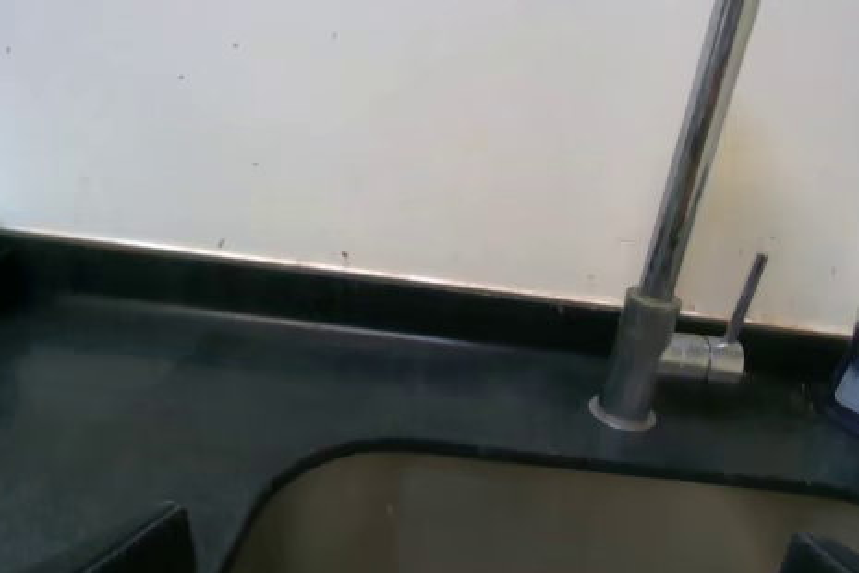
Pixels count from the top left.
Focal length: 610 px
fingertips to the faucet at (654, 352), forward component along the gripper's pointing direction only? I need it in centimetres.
Approx. 29 cm.
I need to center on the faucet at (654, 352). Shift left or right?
Should be right.
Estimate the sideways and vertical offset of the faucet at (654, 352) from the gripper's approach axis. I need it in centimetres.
It's 11 cm right and 13 cm down.
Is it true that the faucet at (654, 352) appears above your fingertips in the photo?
Yes.
